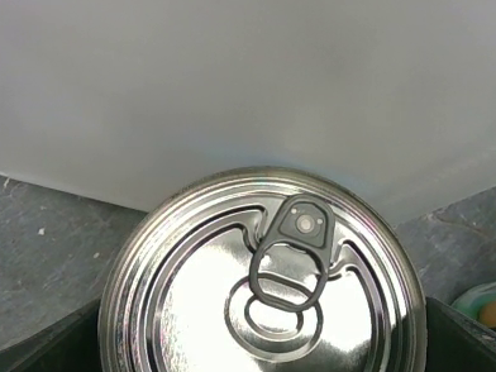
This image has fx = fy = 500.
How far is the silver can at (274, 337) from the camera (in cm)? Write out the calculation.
Physical size ≈ 8.1 cm
Edges: (100, 337), (425, 337)
Size in the image = 425 - 100 = 325 px
Depth = focal length · physical size / size in the image = 500 · 8.1 / 325 = 12.5 cm
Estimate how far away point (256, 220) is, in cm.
12.6
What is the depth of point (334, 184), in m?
0.126
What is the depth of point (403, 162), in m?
0.112
